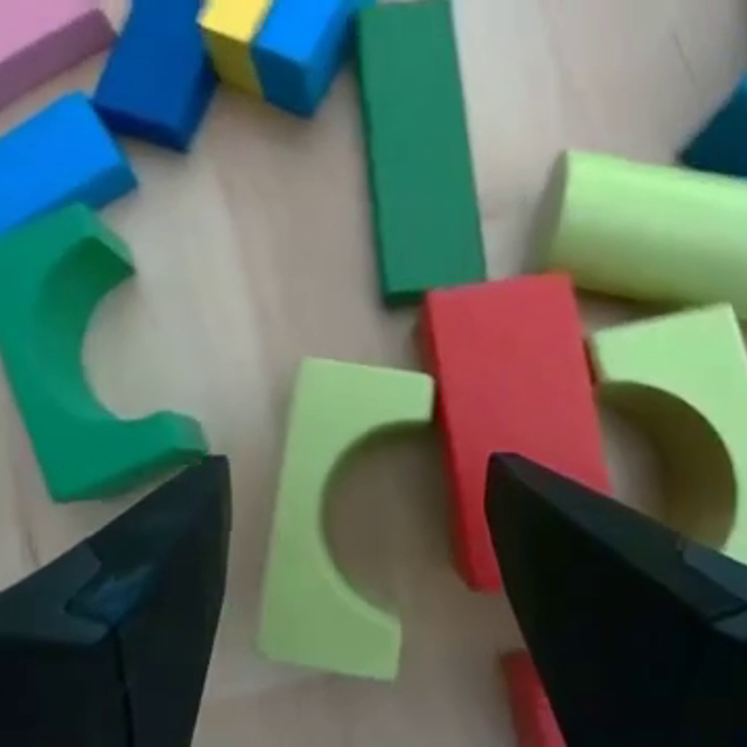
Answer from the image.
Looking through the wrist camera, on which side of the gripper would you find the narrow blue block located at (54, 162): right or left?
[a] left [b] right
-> [a] left
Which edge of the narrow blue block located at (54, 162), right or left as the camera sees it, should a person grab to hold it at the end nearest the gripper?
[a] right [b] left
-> [a] right
